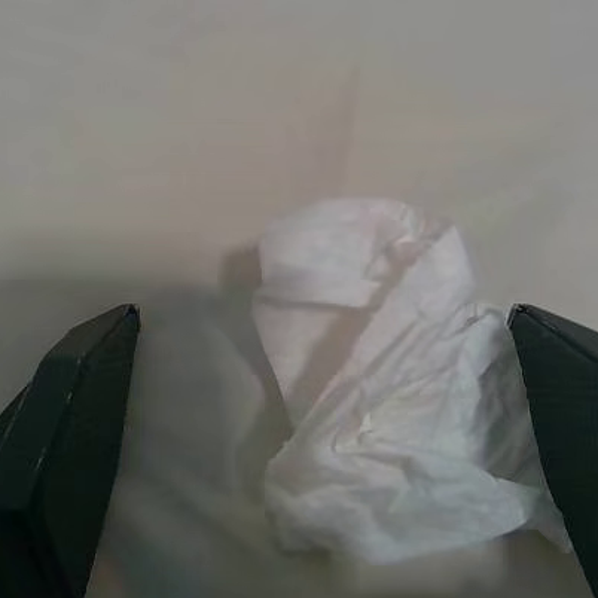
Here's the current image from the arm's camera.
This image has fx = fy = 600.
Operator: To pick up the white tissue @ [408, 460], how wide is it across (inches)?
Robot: 1.5 inches
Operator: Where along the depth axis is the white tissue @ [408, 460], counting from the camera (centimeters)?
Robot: 8.2 centimeters
